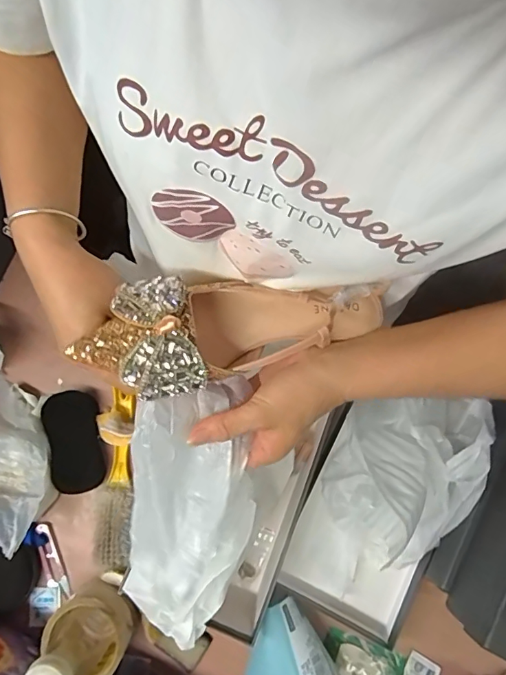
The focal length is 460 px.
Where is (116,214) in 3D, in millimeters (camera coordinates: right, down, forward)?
(-166, -149, 561)

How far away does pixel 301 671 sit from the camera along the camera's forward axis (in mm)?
509

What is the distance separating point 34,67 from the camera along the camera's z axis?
33.0 cm

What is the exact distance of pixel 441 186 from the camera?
0.23 metres

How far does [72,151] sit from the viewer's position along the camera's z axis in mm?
368

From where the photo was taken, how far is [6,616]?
0.55 metres

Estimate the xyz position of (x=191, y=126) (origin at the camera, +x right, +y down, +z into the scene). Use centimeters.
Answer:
(-3.2, -10.9, 23.8)

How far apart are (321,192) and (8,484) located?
1.668ft

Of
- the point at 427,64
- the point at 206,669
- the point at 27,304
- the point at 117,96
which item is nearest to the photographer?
the point at 427,64

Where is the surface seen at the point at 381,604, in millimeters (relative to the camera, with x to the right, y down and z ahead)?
(160, 331, 571)

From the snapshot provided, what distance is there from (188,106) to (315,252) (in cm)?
11.2

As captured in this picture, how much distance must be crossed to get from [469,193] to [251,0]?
0.435 feet

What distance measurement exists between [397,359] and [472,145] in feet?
0.57

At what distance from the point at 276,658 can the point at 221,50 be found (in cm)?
57.3

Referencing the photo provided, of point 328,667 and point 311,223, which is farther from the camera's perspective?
point 328,667

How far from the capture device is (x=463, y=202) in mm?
233

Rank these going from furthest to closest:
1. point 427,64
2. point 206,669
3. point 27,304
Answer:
point 27,304 > point 206,669 > point 427,64

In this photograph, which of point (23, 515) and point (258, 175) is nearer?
point (258, 175)

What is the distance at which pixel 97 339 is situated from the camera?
0.31 metres

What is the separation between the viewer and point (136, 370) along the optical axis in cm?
30.9

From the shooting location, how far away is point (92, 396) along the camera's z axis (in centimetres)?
62.0

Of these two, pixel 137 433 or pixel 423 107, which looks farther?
pixel 137 433
